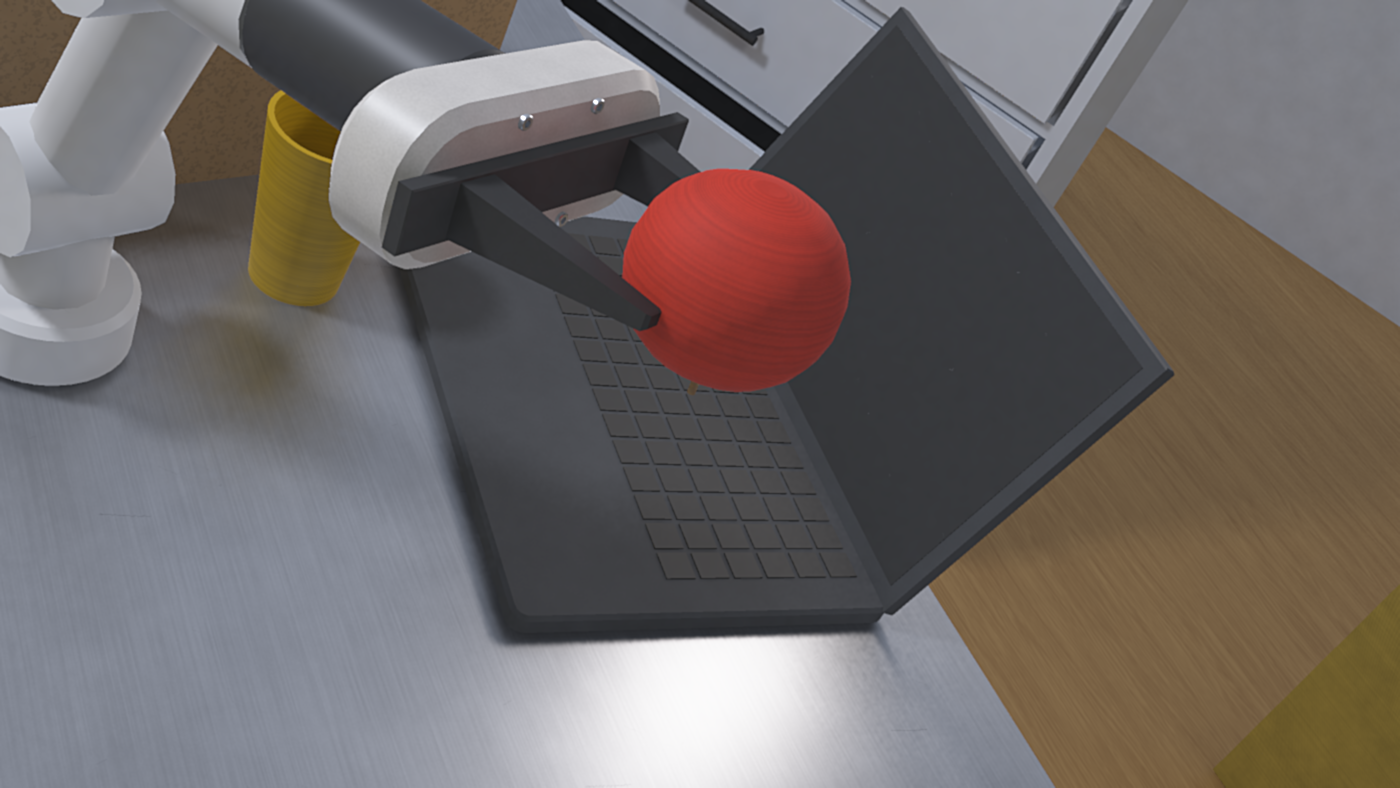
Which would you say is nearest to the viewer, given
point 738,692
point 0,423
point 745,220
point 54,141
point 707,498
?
point 745,220

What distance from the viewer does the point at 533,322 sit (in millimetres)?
857

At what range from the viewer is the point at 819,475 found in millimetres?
855

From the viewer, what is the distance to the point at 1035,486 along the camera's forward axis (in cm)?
75.8

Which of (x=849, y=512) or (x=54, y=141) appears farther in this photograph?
(x=849, y=512)

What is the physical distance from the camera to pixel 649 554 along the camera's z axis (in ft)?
2.495

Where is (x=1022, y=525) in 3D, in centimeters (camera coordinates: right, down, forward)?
(46.1, 18.8, 223.9)

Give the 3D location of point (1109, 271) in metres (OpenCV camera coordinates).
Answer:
(0.764, -0.228, 2.922)

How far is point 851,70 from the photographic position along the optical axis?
93.1 cm

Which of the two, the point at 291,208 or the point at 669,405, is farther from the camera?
the point at 669,405

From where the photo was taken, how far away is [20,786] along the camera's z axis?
1.858ft

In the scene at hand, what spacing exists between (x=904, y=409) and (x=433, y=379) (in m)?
0.246

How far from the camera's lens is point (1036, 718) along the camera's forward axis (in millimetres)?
1956

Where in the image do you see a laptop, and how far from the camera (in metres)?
(822, 456), 0.858 metres

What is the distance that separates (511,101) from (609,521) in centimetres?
35.7

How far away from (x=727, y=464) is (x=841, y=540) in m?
0.072

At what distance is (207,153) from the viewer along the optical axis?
0.844 meters

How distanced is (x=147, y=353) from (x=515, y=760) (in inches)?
10.59
